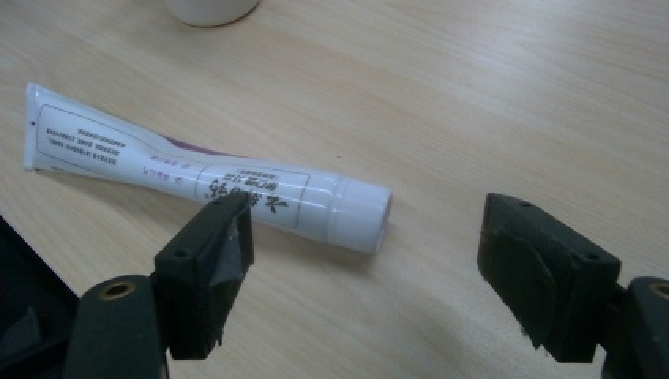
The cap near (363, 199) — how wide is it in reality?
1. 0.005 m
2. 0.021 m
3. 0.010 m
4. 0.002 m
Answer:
2
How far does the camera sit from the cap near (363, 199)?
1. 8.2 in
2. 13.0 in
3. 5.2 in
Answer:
3
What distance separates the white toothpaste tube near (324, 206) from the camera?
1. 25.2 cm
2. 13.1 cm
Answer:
2
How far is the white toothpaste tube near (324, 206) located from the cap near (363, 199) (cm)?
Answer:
1.5 cm.
